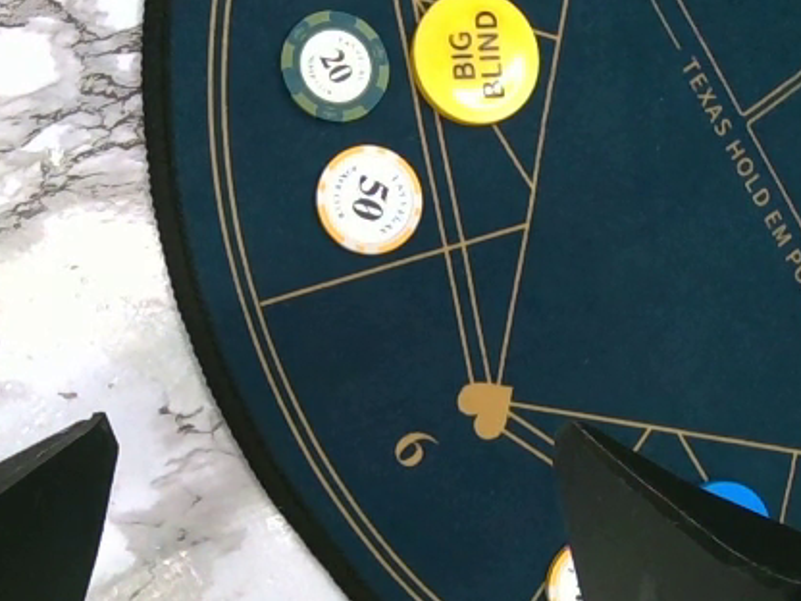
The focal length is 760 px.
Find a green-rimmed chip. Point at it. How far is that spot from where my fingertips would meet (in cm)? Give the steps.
Where the fingertips would meet: pixel (332, 440), depth: about 14.9 cm
Green-rimmed chip: pixel (335, 64), depth: about 27.6 cm
Ahead = object depth - fingertip depth = 27.6 - 14.9 = 12.7 cm
Right of the fingertips: about -0.4 cm
Down from the fingertips: about -12.1 cm
Straight-line distance = sqrt(ahead^2 + right^2 + down^2) = sqrt(12.7^2 + (-0.4)^2 + (-12.1)^2) = 17.5 cm
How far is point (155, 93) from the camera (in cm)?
26.4
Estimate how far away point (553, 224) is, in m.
0.300
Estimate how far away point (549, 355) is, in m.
0.303
